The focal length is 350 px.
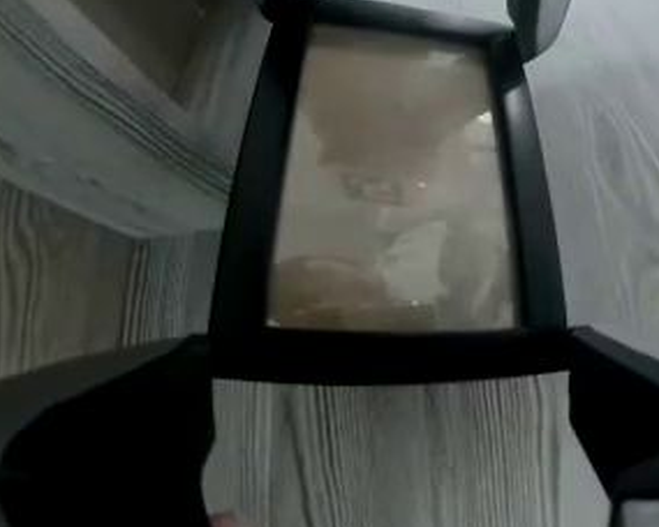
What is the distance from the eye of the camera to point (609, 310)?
0.136m

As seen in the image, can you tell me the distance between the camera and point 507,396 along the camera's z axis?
0.150 m

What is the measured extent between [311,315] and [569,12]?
0.843ft

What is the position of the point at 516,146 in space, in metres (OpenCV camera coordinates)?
(0.069, -0.041, 0.112)

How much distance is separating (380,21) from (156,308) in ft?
0.728

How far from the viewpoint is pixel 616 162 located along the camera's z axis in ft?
0.467

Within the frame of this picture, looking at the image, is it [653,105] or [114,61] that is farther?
[653,105]

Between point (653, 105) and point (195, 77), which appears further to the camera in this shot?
point (195, 77)

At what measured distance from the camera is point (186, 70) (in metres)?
0.288

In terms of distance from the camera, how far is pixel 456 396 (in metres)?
0.159

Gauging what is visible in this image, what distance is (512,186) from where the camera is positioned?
112mm

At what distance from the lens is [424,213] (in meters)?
0.114

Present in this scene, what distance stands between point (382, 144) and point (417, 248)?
39 mm

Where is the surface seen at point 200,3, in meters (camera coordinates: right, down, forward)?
(-0.150, -0.262, 0.298)

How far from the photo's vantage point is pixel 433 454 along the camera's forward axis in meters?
0.158

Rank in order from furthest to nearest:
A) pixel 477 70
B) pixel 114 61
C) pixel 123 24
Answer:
pixel 123 24 > pixel 477 70 > pixel 114 61

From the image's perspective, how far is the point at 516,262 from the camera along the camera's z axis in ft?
0.363

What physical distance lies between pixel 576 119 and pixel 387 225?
0.467 ft

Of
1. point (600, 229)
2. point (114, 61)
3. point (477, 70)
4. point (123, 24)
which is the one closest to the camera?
point (114, 61)

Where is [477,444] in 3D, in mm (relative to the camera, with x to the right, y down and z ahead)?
(64, 87, 151)

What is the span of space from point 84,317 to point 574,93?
0.339m

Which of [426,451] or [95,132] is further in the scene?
[426,451]

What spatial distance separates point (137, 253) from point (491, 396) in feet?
0.807
